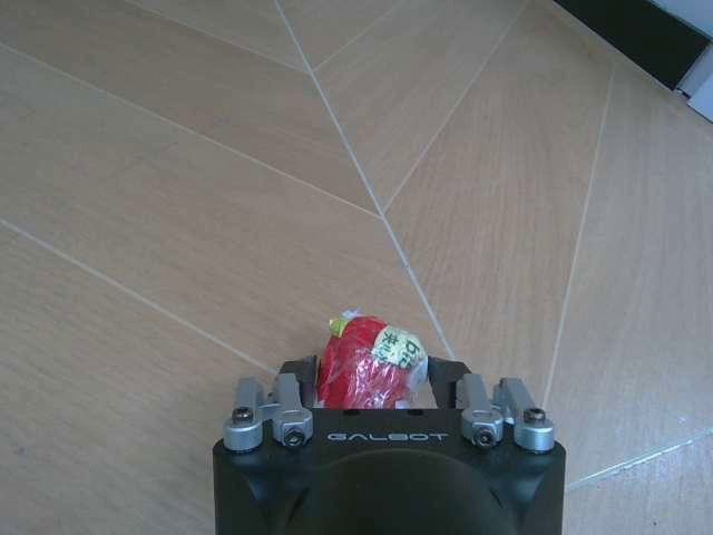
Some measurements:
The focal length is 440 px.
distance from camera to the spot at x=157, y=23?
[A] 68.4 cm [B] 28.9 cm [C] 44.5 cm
C
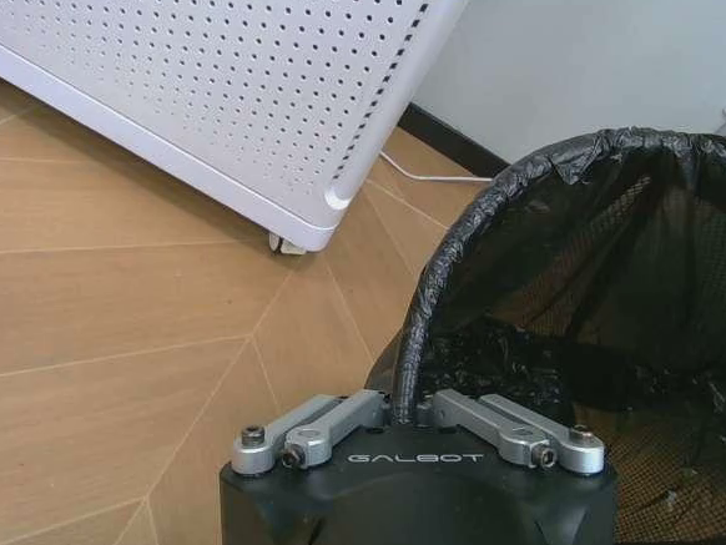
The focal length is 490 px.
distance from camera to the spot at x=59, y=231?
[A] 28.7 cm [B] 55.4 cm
B
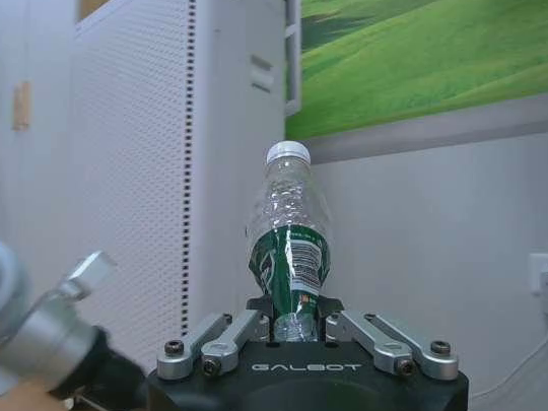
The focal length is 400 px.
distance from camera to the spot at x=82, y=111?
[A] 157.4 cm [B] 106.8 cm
B
